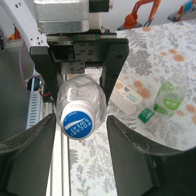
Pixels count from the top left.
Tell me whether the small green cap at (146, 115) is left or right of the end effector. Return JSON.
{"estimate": "right"}
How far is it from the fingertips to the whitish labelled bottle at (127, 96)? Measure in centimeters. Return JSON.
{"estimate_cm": 33.4}
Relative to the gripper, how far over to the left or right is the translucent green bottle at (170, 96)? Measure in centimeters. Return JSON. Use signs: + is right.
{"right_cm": 21.3}
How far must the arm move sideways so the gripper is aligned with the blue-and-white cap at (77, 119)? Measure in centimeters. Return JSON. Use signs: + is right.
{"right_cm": -0.3}
